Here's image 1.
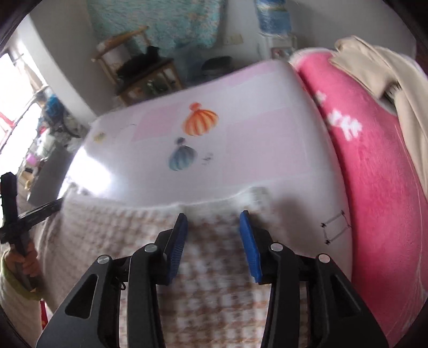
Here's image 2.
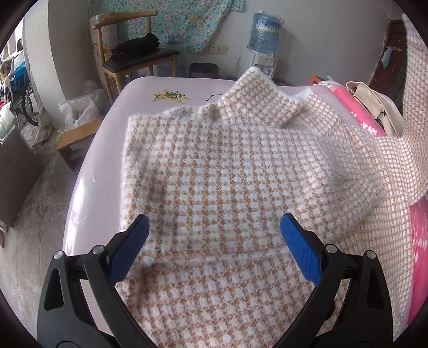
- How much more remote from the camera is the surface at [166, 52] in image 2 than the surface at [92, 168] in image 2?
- 54.7 centimeters
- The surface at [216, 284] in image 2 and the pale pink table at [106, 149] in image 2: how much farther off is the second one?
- 7.9 centimeters
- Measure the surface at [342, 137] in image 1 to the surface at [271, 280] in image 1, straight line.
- 18.6 centimeters
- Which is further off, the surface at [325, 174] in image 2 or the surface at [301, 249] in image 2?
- The surface at [325, 174] in image 2
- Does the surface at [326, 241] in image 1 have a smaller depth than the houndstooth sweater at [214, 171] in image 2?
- Yes
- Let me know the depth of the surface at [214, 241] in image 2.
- 12.8 centimeters
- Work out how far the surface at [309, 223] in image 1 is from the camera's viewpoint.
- 12.0 centimeters
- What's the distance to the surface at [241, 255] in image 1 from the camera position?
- 11.0 centimeters
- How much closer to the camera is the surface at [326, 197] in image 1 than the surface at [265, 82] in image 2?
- 13.7 centimeters
